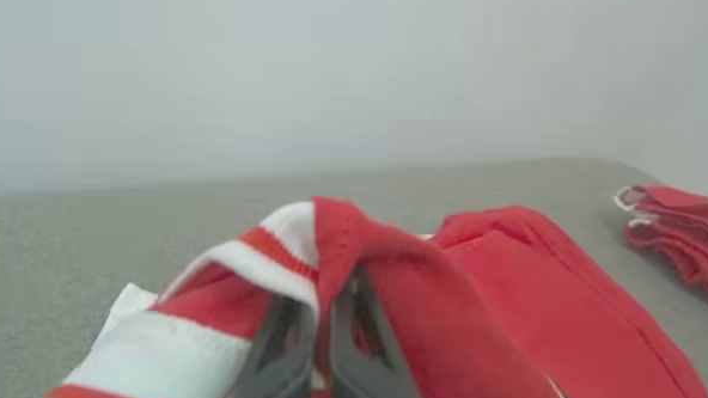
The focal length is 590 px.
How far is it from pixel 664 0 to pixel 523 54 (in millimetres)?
227

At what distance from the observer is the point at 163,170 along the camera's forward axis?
1.953ft

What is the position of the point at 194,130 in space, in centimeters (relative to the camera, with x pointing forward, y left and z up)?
(59.2, 16.2, 6.9)

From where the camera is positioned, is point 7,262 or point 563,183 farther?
point 563,183

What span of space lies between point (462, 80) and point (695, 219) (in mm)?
331

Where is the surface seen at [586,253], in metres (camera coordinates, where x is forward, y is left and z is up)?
(0.475, -0.187, -0.045)

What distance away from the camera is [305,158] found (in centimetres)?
67.2

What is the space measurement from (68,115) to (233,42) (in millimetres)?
169

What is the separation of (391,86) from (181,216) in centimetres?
35.2

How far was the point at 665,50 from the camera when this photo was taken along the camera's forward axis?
0.859 metres

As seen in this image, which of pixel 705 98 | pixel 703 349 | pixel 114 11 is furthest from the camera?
pixel 705 98

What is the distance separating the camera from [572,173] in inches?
25.80

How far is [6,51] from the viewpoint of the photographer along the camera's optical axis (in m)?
0.477

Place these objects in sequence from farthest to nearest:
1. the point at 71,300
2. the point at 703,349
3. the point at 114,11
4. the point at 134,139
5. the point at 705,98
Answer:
the point at 705,98 > the point at 134,139 > the point at 114,11 > the point at 703,349 > the point at 71,300

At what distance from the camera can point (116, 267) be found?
1.100 feet

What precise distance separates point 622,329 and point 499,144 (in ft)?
1.443

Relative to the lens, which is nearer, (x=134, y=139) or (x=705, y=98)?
(x=134, y=139)

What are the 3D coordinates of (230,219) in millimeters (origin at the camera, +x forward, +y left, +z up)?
(409, 88, -15)

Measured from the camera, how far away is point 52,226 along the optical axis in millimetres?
362

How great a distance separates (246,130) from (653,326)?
42.0 centimetres

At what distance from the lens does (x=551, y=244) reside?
427 mm

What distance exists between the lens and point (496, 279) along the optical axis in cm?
39.2

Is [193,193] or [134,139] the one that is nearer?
[193,193]
